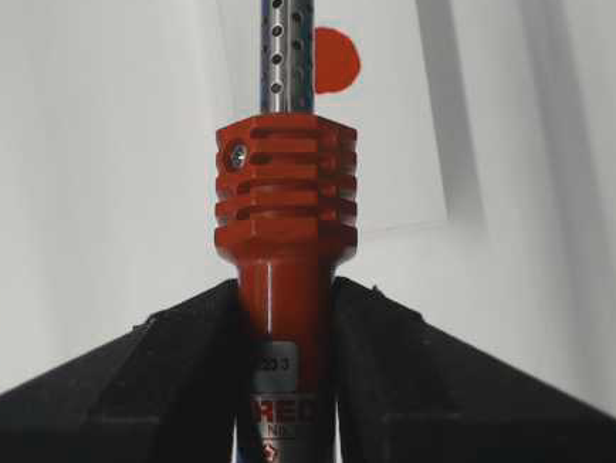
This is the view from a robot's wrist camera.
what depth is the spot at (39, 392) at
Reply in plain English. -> The spot at (39, 392) lies at roughly 0.091m from the camera.
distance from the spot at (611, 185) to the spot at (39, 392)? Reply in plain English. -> A string stretched from the spot at (611, 185) to the spot at (39, 392) would measure 0.223m.
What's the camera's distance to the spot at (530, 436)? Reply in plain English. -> The camera sees the spot at (530, 436) at a depth of 0.077m.
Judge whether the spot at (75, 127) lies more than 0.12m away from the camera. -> Yes
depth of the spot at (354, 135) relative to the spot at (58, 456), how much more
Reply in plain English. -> The spot at (354, 135) is more remote from the camera than the spot at (58, 456) by 0.083m.
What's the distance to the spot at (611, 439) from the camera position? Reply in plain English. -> The camera sees the spot at (611, 439) at a depth of 0.077m.
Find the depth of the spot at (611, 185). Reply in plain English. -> Looking through the camera, the spot at (611, 185) is about 0.278m away.
